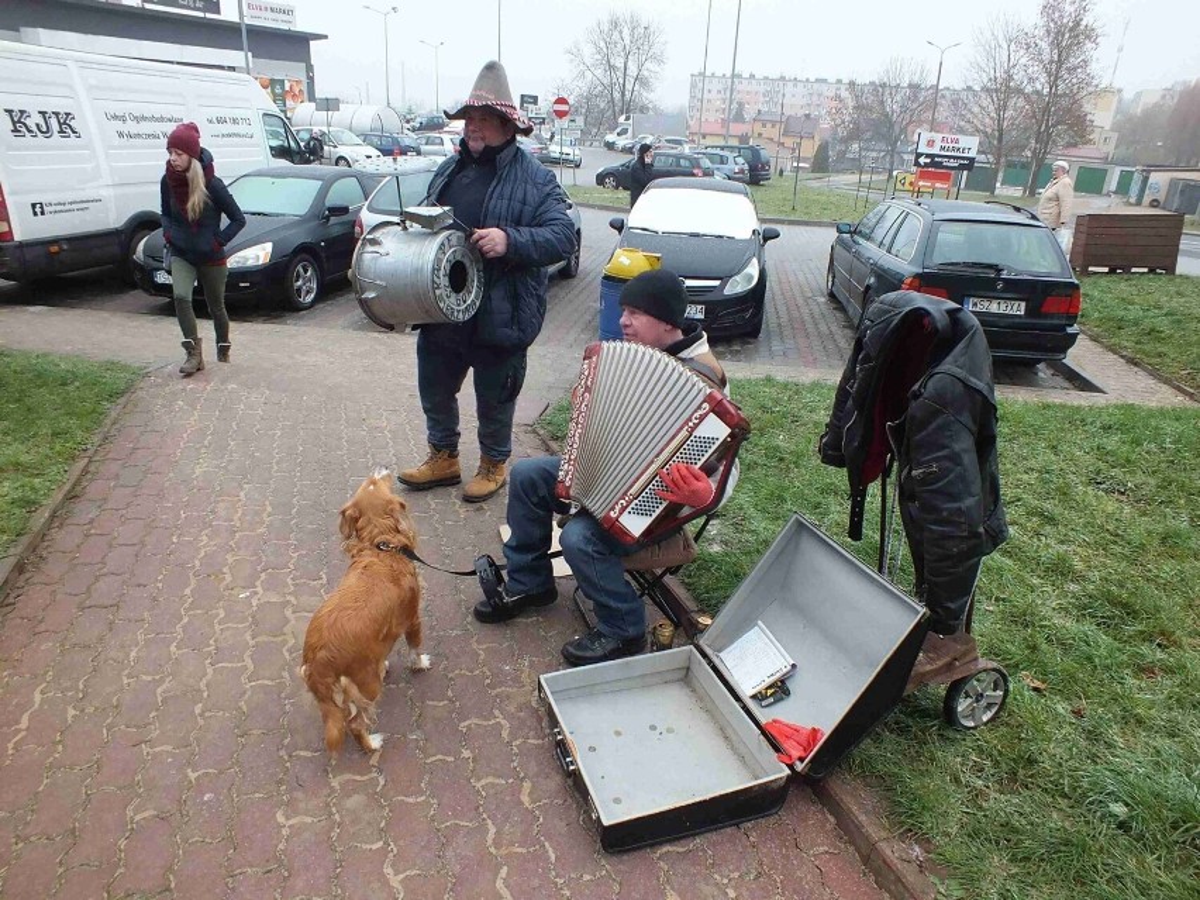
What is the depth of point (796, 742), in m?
2.760
